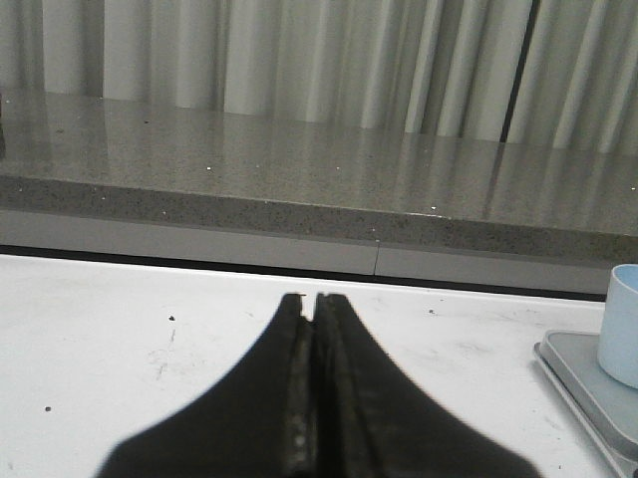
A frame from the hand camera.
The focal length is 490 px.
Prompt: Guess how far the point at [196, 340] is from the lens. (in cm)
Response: Close to 45.7 cm.

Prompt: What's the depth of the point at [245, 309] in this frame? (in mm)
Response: That's 518 mm.

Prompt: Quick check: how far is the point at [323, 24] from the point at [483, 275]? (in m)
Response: 0.715 m

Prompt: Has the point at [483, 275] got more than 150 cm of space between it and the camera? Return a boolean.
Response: false

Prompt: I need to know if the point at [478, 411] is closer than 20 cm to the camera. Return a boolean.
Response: false

